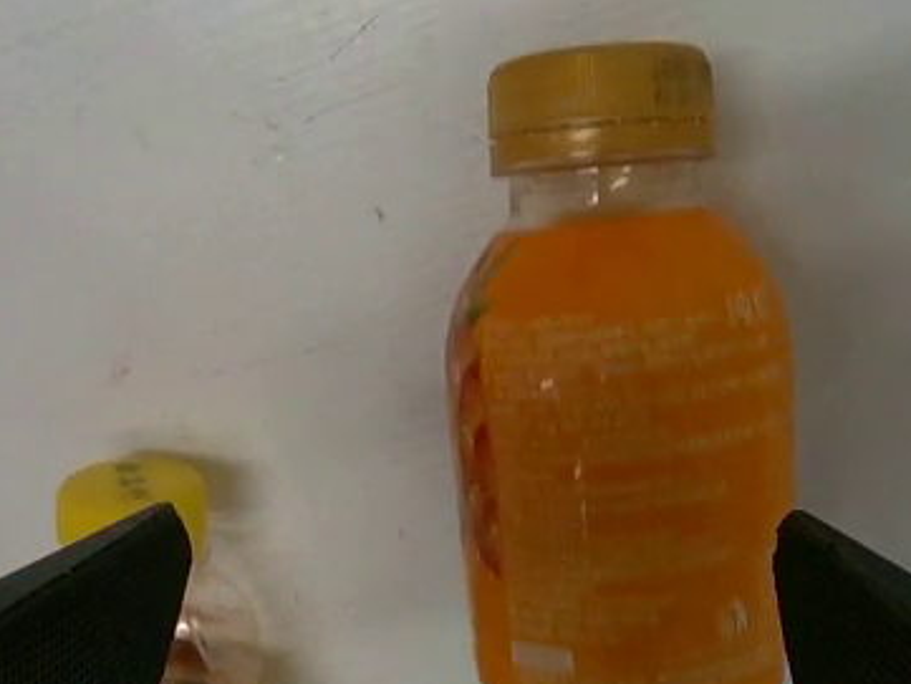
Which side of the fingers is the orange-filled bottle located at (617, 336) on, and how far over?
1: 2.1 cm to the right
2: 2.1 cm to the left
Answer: 1
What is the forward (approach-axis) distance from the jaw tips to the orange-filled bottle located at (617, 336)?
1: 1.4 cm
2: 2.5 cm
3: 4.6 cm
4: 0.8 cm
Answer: 2
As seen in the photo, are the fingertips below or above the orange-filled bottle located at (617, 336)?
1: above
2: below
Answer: 2
